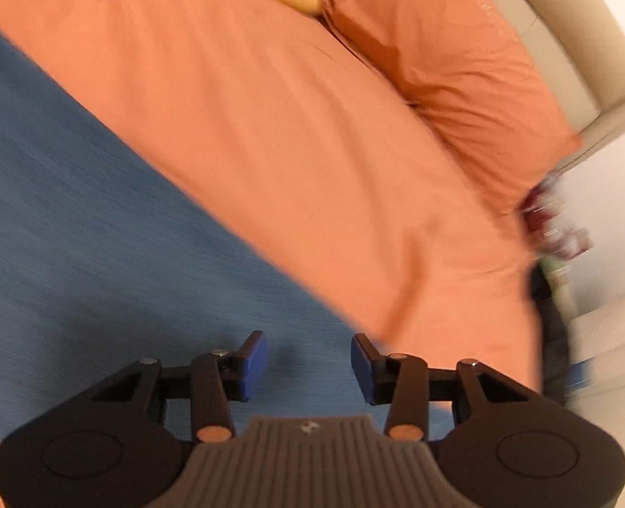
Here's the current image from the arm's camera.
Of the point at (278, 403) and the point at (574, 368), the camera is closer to the point at (278, 403).
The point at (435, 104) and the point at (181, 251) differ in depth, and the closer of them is the point at (181, 251).
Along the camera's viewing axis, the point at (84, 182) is 19 cm out.
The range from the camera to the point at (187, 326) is 20 cm.
